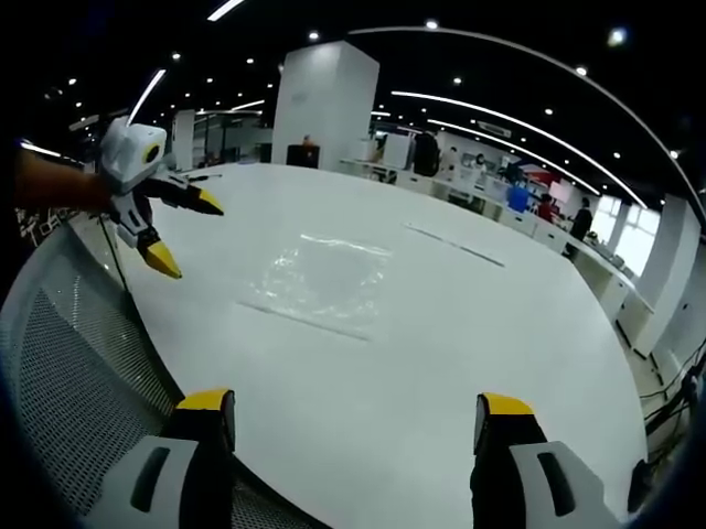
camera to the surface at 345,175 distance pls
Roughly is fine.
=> about 1285 mm
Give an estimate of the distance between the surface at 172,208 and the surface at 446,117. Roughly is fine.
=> about 5336 mm
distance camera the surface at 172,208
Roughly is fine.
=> about 538 mm
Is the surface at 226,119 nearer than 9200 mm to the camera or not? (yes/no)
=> yes
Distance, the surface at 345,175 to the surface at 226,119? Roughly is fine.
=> about 4847 mm
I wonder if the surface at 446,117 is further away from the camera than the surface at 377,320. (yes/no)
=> yes
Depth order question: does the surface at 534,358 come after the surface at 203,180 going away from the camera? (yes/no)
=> no
